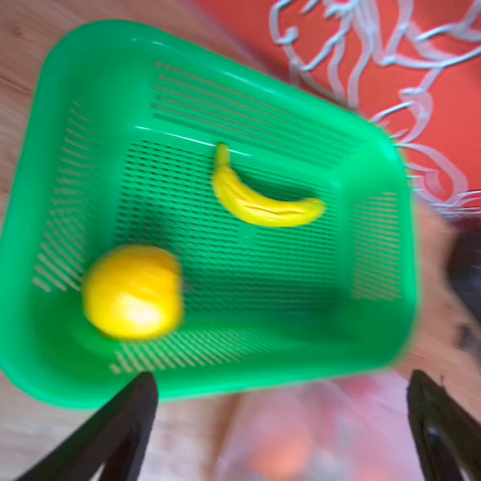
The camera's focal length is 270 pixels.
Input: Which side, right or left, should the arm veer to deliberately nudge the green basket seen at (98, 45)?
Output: left
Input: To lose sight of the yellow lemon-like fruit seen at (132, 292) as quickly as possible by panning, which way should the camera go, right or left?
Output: right
